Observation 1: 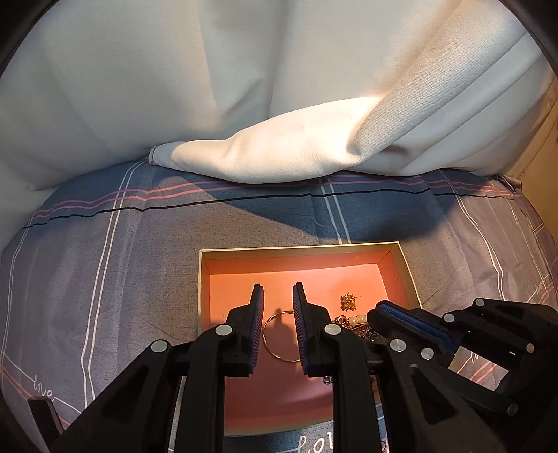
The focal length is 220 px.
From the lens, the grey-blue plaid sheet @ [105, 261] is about 8 inches away.
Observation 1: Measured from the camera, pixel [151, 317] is 7 inches away.
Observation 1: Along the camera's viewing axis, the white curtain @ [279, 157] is 7 inches out.
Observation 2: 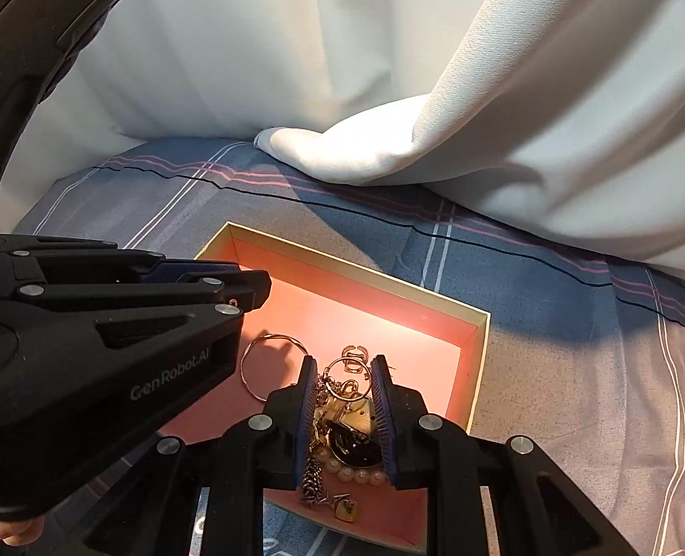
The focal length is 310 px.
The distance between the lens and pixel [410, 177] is 11 inches.
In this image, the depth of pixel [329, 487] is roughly 6 inches.
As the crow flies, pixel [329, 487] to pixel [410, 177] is 10 inches.
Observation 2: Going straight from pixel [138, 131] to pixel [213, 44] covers 12 inches.
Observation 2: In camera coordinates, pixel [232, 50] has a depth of 10 inches.
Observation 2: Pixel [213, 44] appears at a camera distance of 9 inches.
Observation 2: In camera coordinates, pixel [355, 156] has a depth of 8 inches.
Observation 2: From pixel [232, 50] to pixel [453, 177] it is 10 inches.
